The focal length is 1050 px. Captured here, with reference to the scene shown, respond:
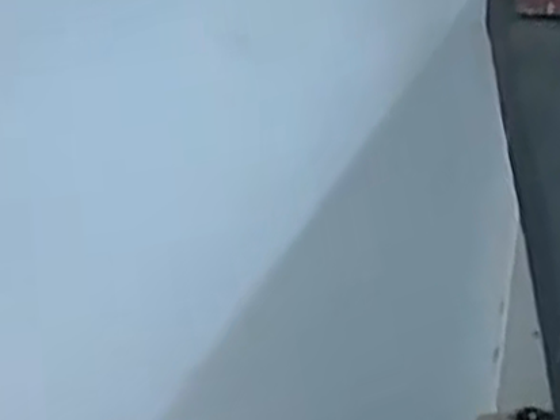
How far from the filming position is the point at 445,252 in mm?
1226

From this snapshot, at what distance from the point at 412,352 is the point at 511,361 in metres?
0.132

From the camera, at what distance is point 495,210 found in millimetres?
1167

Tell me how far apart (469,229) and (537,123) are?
473 mm

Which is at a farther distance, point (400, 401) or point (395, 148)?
point (400, 401)

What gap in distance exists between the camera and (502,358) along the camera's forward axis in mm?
1233

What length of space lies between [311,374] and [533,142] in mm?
697

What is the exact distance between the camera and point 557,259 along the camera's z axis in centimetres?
54.4

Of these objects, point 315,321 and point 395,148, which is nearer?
point 395,148

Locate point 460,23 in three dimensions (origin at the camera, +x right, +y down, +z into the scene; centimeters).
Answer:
(17.8, -18.4, 103.3)

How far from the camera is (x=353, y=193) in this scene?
3.902 ft

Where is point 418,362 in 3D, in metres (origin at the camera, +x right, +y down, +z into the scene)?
(0.171, 0.187, 1.312)

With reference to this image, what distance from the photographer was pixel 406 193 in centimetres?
118.9

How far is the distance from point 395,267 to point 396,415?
0.211 metres

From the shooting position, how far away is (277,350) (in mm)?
1345

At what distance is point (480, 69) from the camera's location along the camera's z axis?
3.488 feet

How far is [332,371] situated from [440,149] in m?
0.353

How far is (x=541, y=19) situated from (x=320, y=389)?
2.141ft

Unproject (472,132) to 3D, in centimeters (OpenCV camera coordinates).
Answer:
(20.6, -8.3, 112.1)

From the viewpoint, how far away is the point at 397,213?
1.209 metres
